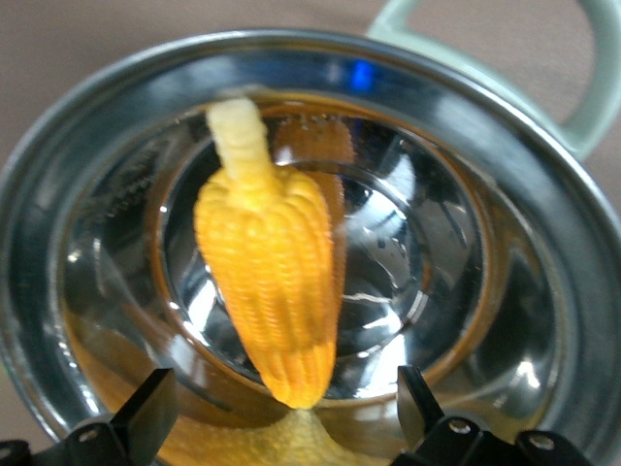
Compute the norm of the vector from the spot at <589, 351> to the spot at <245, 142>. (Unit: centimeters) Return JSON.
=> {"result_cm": 14.0}
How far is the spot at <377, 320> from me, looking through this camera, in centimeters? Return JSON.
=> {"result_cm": 26.5}
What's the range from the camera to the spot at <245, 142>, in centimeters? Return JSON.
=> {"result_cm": 13.8}
